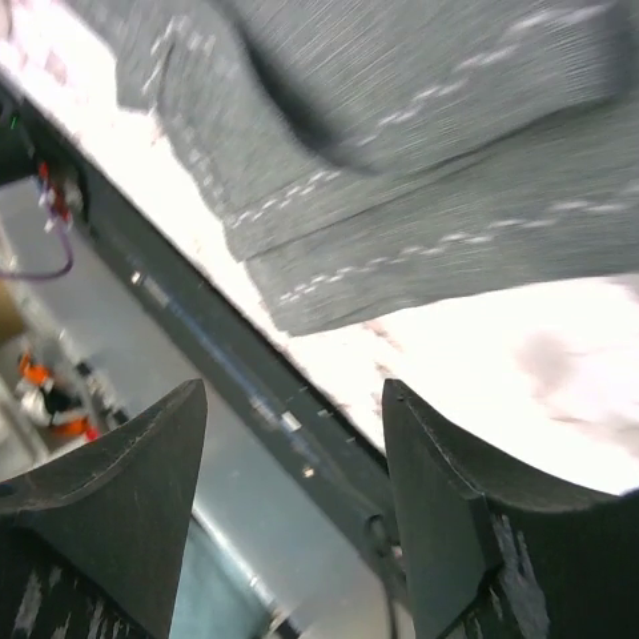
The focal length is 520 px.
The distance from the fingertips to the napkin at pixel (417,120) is 0.11 meters.
